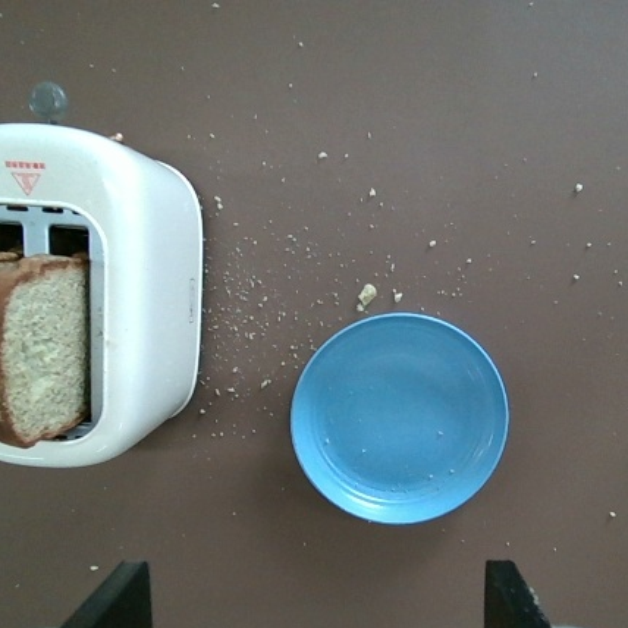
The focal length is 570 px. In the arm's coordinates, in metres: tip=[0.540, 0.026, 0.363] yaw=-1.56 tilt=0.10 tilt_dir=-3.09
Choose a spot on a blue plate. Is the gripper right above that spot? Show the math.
Blue plate: at (401, 414)
Where the gripper would land: (342, 354)
Error right in the picture ≈ 0.053 m
Error up in the picture ≈ -0.059 m
Picture right, in the arm's axes = (cos(yaw), sin(yaw)) = (cos(-1.56), sin(-1.56)) = (0.011, -1.000)
Picture up, in the arm's axes = (-sin(yaw), cos(yaw)) = (1.000, 0.011)
Move = error right × picture right + error up × picture up = 0.053 × (0.011, -1.000) + (-0.059) × (1.000, 0.011) = (-0.058, -0.054) m
Goal = tip + move = (0.540, 0.026) + (-0.058, -0.054) = (0.482, -0.028) m
Distance to move = √((-0.058)² + (-0.054)²) = 0.079 m
Lined up (within 0.02 m)? 0.079 ≥ 0.02, so no
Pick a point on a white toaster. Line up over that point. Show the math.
White toaster: at (55, 190)
Where the gripper would land: (342, 354)
Error right in the picture ≈ -0.170 m
Error up in the picture ≈ 0.132 m
Picture right, in the arm's axes = (cos(yaw), sin(yaw)) = (cos(-1.56), sin(-1.56)) = (0.011, -1.000)
Picture up, in the arm's axes = (-sin(yaw), cos(yaw)) = (1.000, 0.011)
Move = error right × picture right + error up × picture up = -0.170 × (0.011, -1.000) + 0.132 × (1.000, 0.011) = (0.130, 0.171) m
Goal = tip + move = (0.540, 0.026) + (0.130, 0.171) = (0.670, 0.197) m
Distance to move = √(0.130² + 0.171²) = 0.215 m
Lined up to begin with (within 0.02 m)? 0.215 ≥ 0.02, so no
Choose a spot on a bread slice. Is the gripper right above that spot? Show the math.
Bread slice: at (30, 323)
Where the gripper would land: (342, 354)
Error right in the picture ≈ -0.167 m
Error up in the picture ≈ 0.056 m
Picture right, in the arm's axes = (cos(yaw), sin(yaw)) = (cos(-1.56), sin(-1.56)) = (0.011, -1.000)
Picture up, in the arm's axes = (-sin(yaw), cos(yaw)) = (1.000, 0.011)
Move = error right × picture right + error up × picture up = -0.167 × (0.011, -1.000) + 0.056 × (1.000, 0.011) = (0.054, 0.168) m
Goal = tip + move = (0.540, 0.026) + (0.054, 0.168) = (0.594, 0.194) m
Distance to move = √(0.054² + 0.168²) = 0.176 m
Lined up (within 0.02 m)? 0.176 ≥ 0.02, so no
